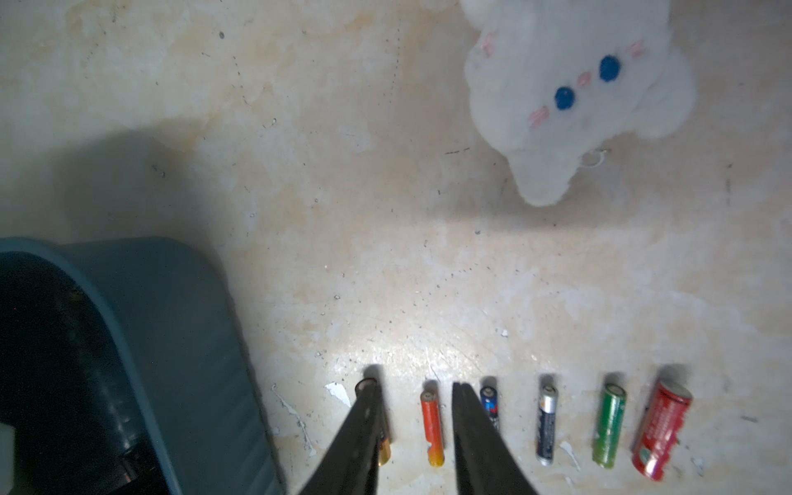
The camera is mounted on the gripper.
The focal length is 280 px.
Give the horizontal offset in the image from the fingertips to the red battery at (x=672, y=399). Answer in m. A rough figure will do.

0.13 metres to the right

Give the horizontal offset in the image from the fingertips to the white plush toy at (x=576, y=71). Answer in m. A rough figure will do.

0.05 metres to the right

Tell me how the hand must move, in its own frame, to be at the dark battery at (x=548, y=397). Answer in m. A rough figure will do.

0.07 metres to the right / 0.05 metres down / 0.04 metres forward

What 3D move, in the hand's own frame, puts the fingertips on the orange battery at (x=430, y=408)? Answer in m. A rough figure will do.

0.01 metres to the right / 0.07 metres down / 0.04 metres forward

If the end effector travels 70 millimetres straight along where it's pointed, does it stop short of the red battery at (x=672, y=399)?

No

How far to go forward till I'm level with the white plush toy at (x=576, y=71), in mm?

~48 millimetres

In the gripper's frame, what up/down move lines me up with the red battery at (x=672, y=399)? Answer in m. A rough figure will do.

0.04 metres down

